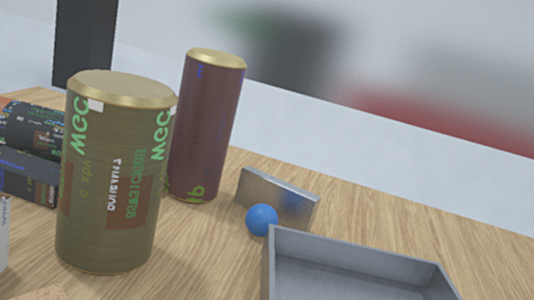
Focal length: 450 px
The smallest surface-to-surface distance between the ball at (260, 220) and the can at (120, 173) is 0.085 m.
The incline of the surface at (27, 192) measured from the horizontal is 90°.
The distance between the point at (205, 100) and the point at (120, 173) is 0.132 m.
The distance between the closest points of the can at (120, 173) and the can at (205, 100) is 0.070 m.
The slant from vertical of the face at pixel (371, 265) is 0°.
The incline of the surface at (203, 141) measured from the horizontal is 90°.
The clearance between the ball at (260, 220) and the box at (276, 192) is 0.019 m.
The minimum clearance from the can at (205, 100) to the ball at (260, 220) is 0.044 m.
